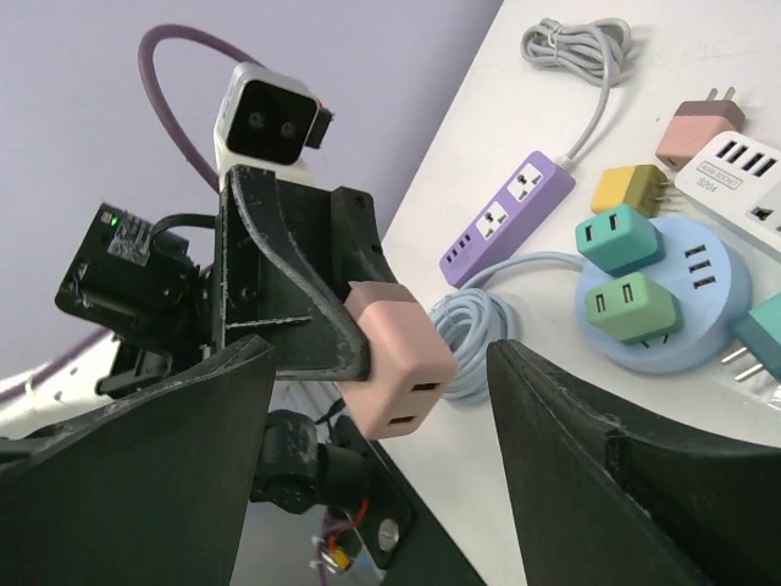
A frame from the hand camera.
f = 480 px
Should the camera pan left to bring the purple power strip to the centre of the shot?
no
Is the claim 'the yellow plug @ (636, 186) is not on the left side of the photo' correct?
yes
